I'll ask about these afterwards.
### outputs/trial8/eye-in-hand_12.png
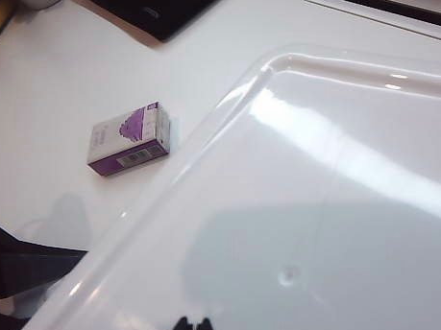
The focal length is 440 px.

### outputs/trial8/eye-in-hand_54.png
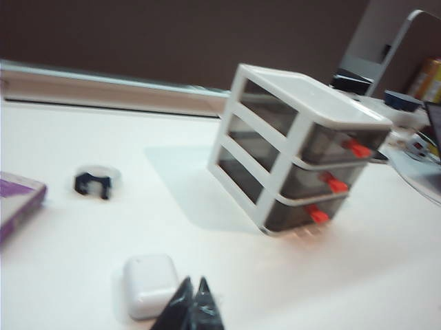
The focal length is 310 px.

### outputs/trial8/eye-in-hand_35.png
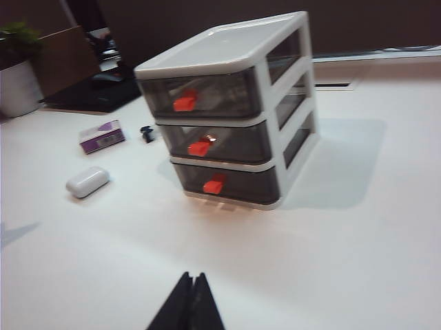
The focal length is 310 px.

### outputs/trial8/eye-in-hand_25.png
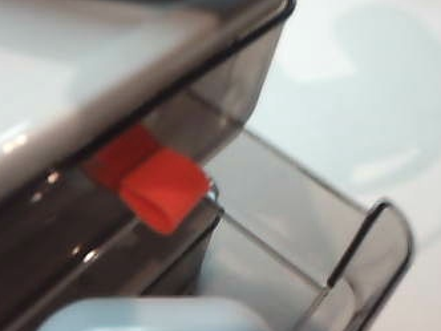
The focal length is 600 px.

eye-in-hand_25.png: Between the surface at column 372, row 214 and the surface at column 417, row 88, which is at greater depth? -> The surface at column 417, row 88 is farther.
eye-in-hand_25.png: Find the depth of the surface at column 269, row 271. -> Close to 27.2 centimetres.
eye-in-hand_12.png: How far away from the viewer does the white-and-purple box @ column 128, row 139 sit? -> 40.8 centimetres.
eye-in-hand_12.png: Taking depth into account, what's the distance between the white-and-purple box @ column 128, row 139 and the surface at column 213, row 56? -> Close to 14.7 centimetres.
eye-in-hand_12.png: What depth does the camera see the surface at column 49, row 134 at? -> 52.4 centimetres, roughly.
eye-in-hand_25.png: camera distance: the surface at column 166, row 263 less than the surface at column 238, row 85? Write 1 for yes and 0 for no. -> 0
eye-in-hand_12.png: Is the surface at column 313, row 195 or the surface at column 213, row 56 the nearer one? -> The surface at column 313, row 195 is nearer.
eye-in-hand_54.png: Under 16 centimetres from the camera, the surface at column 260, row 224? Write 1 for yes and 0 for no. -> 0
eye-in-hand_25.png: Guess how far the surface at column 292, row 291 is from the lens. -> Roughly 26.7 centimetres.
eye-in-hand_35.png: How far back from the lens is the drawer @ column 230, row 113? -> The drawer @ column 230, row 113 sits about 27.5 centimetres away.
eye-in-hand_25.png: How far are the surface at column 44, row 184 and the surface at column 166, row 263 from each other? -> I get 10.8 centimetres.
